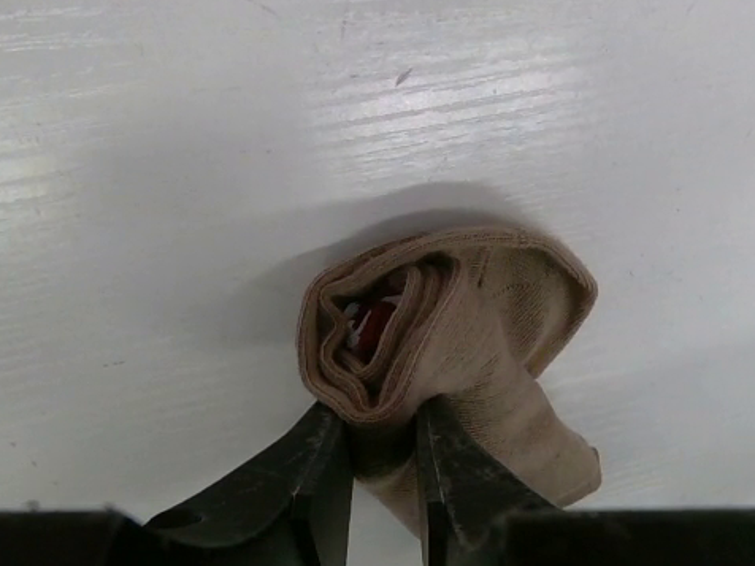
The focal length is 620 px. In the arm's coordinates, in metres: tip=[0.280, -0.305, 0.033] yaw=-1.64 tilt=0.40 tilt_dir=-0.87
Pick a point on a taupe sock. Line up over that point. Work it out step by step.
Taupe sock: at (452, 330)
Spot straight below the gripper: (384, 398)
Error right in the image ≈ 0.017 m
Error up in the image ≈ 0.016 m
Image right, in the arm's axes = (cos(yaw), sin(yaw)) = (cos(-1.64), sin(-1.64)) = (-0.069, -0.998)
Image up, in the arm's axes = (-sin(yaw), cos(yaw)) = (0.998, -0.069)
Move = error right × image right + error up × image up = 0.017 × (-0.069, -0.998) + 0.016 × (0.998, -0.069) = (0.015, -0.018) m
Goal = tip + move = (0.280, -0.305) + (0.015, -0.018) = (0.295, -0.323) m
Length of the move = √(0.015² + (-0.018)²) = 0.023 m
Lined up already (within 0.02 m)? 0.023 ≥ 0.02, so no
